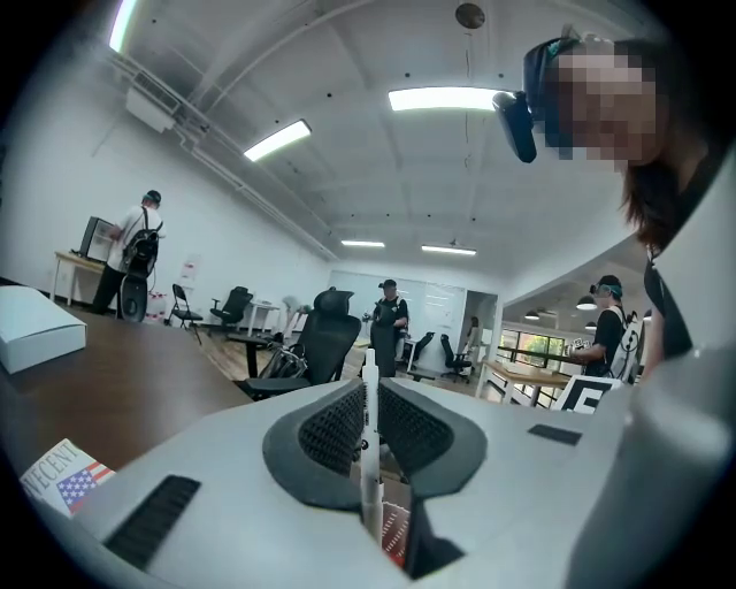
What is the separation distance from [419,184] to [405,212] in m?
0.965

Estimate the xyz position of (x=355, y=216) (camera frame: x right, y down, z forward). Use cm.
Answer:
(-36.3, -217.9, 465.9)

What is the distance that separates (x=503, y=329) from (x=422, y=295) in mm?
2427

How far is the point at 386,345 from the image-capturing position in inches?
49.29

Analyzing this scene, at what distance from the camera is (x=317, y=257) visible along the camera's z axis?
552.1 centimetres

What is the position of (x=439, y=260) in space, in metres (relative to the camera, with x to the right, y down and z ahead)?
(2.070, -0.967, 4.796)

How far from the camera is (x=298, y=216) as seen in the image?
160.33 inches

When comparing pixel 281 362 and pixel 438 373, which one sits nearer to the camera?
pixel 281 362

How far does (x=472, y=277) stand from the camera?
14.382ft

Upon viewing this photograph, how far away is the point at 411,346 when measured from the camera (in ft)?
12.642

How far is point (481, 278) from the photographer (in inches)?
168.93

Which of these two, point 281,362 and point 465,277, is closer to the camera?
point 281,362

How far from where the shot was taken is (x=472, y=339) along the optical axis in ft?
13.507

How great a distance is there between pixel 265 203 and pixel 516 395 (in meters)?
6.325

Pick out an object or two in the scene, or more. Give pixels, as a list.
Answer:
- slim white marker pen (369, 494)

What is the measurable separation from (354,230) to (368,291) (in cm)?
200.1

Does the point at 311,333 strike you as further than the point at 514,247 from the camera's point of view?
No

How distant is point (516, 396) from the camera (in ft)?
7.882
